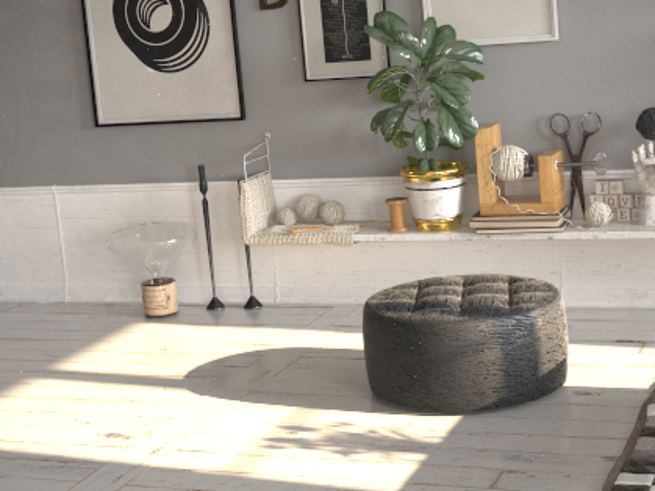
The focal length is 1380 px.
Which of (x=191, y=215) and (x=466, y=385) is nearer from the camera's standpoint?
(x=466, y=385)

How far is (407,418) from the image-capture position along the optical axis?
477cm

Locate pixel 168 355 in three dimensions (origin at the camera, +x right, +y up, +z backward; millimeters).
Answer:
(-672, -462, -5841)

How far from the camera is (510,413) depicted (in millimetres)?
4727

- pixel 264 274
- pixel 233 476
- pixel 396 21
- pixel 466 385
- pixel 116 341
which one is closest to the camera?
pixel 233 476

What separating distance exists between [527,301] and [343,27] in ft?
6.22

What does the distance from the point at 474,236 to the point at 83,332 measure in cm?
187

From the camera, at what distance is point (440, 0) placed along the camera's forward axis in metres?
5.99

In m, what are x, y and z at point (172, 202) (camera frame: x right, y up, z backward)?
(-0.75, 0.21, -6.73)

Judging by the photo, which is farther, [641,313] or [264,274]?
[264,274]

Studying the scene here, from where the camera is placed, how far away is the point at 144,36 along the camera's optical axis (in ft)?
21.6

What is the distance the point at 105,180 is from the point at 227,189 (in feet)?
2.20

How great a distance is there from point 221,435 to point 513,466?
1065 mm

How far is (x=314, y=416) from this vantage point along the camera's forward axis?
4877mm

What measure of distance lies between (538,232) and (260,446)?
1730 millimetres

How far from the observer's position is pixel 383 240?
6026 mm

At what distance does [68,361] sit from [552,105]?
234 centimetres

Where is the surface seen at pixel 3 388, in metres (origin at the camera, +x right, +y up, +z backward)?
(-1.30, -0.57, -5.57)

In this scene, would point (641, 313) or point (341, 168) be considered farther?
point (341, 168)

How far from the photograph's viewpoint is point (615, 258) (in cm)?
598

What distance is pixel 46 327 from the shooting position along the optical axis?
653cm

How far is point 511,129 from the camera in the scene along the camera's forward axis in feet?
19.8

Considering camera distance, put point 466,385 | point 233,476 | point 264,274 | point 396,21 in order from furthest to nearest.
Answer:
1. point 264,274
2. point 396,21
3. point 466,385
4. point 233,476
